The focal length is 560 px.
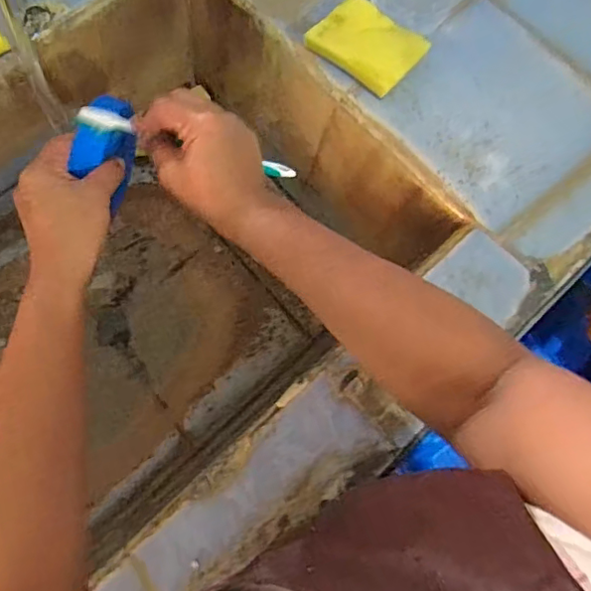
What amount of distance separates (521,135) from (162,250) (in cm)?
47.2

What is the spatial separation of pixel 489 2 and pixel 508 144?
0.533 ft

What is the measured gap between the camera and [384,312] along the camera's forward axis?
379 millimetres

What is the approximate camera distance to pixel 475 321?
37.0 centimetres

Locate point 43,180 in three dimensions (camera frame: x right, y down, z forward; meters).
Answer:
(-0.183, -0.083, 0.383)

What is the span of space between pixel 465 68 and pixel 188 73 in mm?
387

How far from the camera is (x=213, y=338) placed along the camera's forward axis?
0.770 m

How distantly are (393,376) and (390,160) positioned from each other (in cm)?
24.8

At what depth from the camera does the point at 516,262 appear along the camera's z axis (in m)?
0.521

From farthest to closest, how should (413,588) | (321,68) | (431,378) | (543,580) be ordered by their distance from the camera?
(321,68) → (431,378) → (413,588) → (543,580)

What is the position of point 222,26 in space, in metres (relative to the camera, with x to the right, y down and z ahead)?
(-0.083, -0.313, 0.607)

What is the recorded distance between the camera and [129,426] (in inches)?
28.57

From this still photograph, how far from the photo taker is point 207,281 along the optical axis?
77.6 cm

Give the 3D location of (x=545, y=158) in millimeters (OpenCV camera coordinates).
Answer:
(235, -133, 549)

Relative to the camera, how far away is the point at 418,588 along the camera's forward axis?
269 mm

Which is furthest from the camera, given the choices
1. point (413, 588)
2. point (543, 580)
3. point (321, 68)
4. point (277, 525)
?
point (321, 68)

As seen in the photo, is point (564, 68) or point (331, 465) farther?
point (564, 68)

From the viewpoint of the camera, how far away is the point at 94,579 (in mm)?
439

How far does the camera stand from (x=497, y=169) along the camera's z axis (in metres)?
0.544

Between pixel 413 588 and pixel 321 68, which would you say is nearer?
pixel 413 588

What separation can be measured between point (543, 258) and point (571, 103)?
0.169 m

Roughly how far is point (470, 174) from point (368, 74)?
13.5cm

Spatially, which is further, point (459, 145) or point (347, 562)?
point (459, 145)
